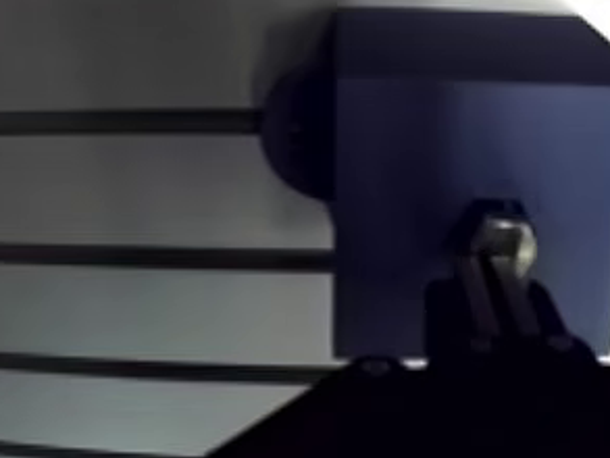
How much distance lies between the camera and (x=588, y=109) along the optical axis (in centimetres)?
16.9

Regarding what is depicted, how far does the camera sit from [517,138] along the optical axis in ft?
0.57

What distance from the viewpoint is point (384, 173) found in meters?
0.18

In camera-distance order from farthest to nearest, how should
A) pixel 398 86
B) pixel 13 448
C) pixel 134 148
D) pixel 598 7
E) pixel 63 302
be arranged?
1. pixel 13 448
2. pixel 63 302
3. pixel 134 148
4. pixel 598 7
5. pixel 398 86

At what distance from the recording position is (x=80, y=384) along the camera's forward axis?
0.996 ft

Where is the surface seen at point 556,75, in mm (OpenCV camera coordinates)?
(57, -35, 174)

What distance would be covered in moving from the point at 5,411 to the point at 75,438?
3.2cm

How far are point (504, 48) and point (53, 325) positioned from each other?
19.3 cm

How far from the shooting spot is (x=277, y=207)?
26.2 centimetres

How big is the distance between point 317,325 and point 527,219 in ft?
0.40

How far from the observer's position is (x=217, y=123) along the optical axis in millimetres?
253

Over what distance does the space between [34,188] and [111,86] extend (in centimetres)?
4.8

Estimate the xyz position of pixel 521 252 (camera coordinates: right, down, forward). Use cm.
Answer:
(4.9, 0.6, 17.7)

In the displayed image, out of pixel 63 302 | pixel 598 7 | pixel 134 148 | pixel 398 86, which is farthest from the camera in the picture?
pixel 63 302

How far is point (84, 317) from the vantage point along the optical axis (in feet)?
0.94

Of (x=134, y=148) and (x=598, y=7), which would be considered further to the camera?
(x=134, y=148)

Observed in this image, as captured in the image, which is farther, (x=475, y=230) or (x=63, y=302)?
(x=63, y=302)

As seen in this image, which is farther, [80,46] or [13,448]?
[13,448]

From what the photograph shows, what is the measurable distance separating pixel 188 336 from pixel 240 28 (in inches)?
4.55

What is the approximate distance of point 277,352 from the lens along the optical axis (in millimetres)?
290

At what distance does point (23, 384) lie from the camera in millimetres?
305

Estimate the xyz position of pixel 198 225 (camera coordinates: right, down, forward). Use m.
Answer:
(-0.036, -0.001, 0.267)

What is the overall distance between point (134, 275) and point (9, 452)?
4.72 inches
